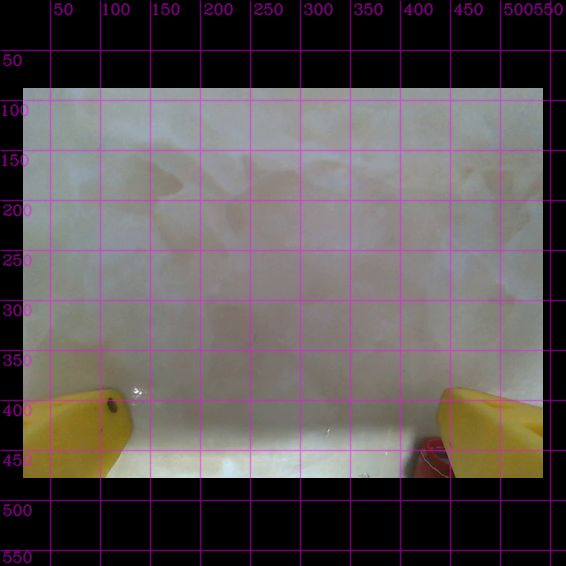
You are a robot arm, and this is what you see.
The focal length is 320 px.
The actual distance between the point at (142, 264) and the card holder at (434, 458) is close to 9.8 centimeters.
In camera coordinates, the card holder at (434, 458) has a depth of 9.3 centimeters.
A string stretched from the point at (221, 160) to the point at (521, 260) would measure 8.7 centimeters.
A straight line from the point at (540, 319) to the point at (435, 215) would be 4.8 centimeters long.
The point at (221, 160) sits 7.4 centimeters from the camera.
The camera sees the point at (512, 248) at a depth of 8.9 centimeters.
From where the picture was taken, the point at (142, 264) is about 7.6 centimeters away.
